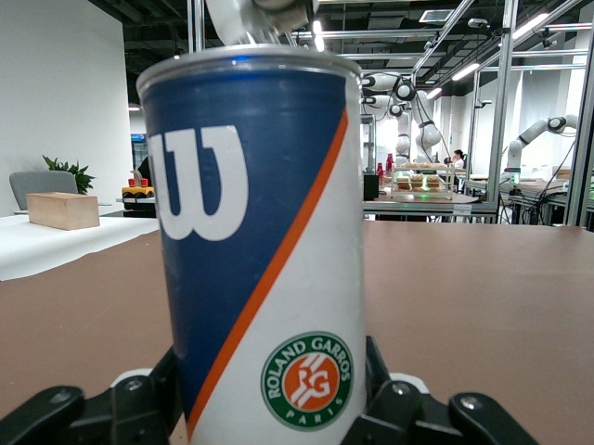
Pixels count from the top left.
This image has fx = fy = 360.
**Is the gap between the fingertips and the can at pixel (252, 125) smaller than 0.3 m?**
yep

